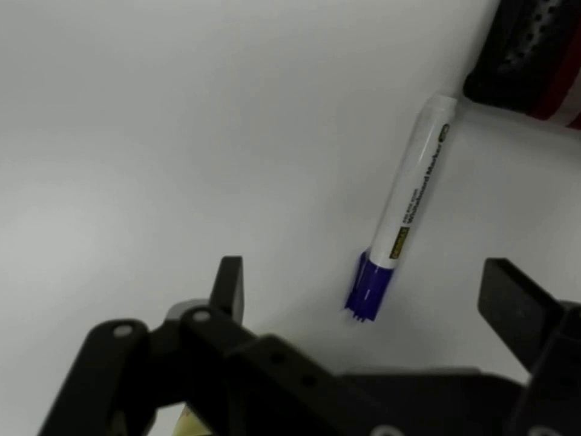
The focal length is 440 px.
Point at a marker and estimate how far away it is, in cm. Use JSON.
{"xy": [379, 259], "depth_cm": 24.7}
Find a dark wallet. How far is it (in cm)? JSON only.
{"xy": [571, 67], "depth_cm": 19.0}
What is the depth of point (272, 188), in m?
0.251
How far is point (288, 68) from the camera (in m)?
0.228
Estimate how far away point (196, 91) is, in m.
0.237
